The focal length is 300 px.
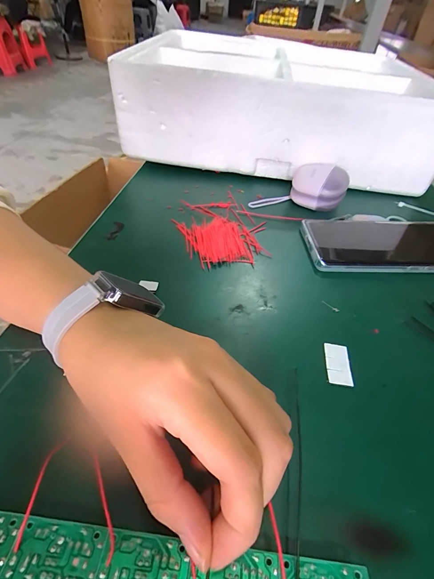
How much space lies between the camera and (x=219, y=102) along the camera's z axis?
317 mm

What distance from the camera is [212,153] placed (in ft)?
1.192

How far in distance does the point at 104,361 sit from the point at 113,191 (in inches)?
38.68

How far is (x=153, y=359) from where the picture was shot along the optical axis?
0.367 ft

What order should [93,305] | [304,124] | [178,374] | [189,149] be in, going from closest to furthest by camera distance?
[178,374]
[93,305]
[304,124]
[189,149]

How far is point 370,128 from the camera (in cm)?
31.5

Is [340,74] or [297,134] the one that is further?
[340,74]

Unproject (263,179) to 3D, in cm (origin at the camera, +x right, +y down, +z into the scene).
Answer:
(5.9, -13.9, 37.4)

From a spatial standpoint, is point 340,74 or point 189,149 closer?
point 189,149

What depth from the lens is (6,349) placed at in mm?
190

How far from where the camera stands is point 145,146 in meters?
0.362

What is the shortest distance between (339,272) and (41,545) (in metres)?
0.260

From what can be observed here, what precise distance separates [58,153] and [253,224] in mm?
2133

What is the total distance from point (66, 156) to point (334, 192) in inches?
81.71

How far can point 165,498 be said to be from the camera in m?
0.111

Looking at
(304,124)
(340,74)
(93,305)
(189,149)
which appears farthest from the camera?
(340,74)

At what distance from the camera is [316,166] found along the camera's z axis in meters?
0.339

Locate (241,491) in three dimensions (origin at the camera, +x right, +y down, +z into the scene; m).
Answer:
(0.008, 0.069, 0.100)

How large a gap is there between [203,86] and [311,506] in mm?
364

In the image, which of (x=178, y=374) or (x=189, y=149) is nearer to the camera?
(x=178, y=374)

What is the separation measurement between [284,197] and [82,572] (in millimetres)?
346

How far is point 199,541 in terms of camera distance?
0.106 metres

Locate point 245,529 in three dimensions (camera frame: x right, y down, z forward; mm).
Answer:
(10, 82, 101)
